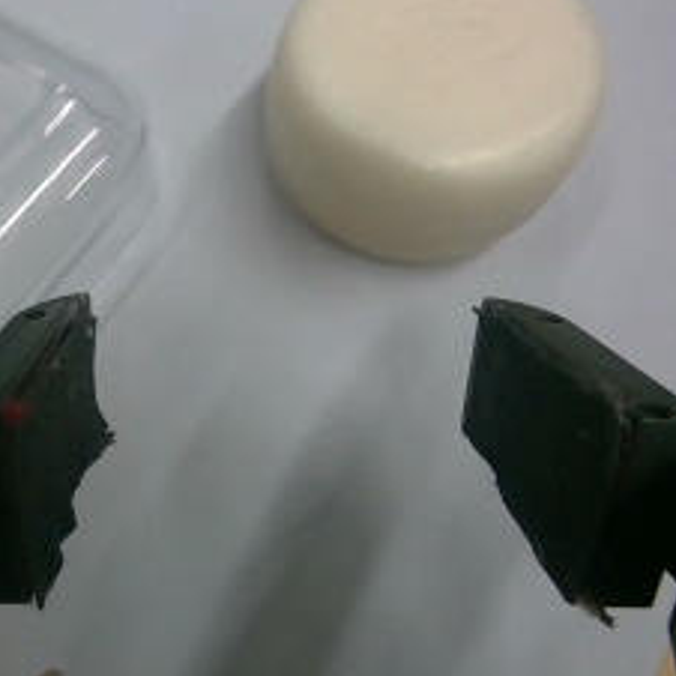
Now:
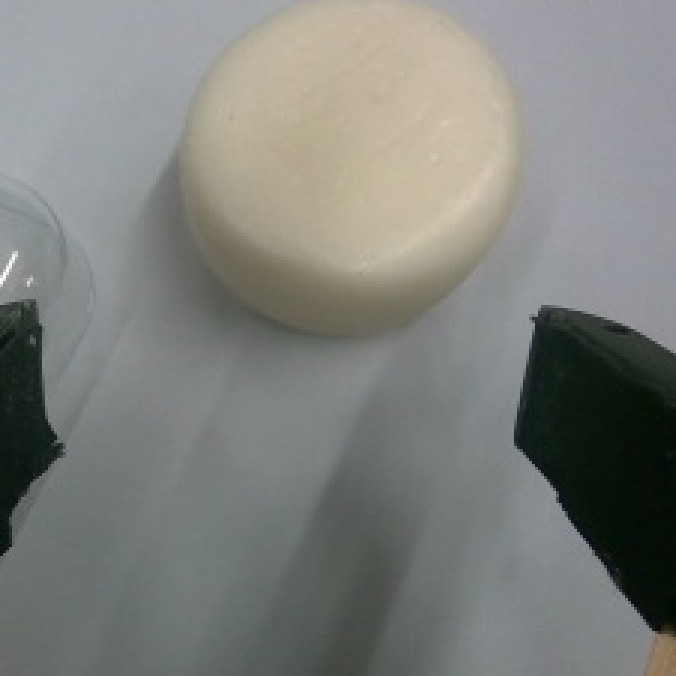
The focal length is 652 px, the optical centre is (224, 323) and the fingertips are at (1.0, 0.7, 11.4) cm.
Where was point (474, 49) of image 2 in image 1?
out of view
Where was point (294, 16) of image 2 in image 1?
out of view
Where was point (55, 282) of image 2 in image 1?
[127, 166]
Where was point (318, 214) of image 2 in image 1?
[405, 110]
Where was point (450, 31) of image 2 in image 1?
out of view
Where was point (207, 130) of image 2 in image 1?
[309, 25]
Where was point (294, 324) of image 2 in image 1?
[350, 240]
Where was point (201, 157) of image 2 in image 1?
[300, 45]
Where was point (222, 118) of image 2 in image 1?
[325, 17]
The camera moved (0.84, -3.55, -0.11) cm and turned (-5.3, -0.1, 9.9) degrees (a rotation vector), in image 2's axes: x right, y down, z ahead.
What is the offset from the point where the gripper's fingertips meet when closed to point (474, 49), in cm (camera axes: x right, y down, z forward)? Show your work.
In image 1: out of view, so can't triangulate
Estimated depth ≈ 12.1 cm
Right of the camera = (x - centre x) × depth / focal length = (474 - 224) × 12.1 / 652 = 4.6 cm
Down from the camera = (y - centre y) × depth / focal length = (49 - 323) × 12.1 / 652 = -5.1 cm
Offset = (right, down, depth) - fingertips = (4.6, -5.1, 12.1) - (1.0, 0.7, 11.4) = (3.6, -5.8, 0.7) cm
Between the fingers? no
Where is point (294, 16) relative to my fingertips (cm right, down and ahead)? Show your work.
In image 1: out of view, so can't triangulate
Estimated depth ≈ 12.7 cm
Right of the camera = (x - centre x) × depth / focal length = (294 - 224) × 12.7 / 652 = 1.4 cm
Down from the camera = (y - centre y) × depth / focal length = (16 - 323) × 12.7 / 652 = -6.0 cm
Offset = (right, down, depth) - fingertips = (1.4, -6.0, 12.7) - (1.0, 0.7, 11.4) = (0.4, -6.7, 1.3) cm
Between the fingers? no
